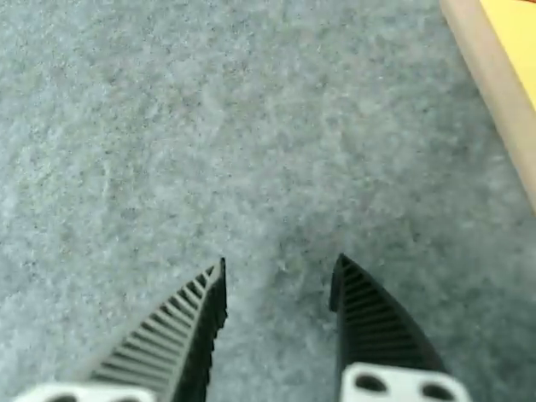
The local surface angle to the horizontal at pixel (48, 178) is 0 deg.
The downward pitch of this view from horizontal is 65 deg.
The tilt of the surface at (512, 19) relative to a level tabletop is 1 deg.
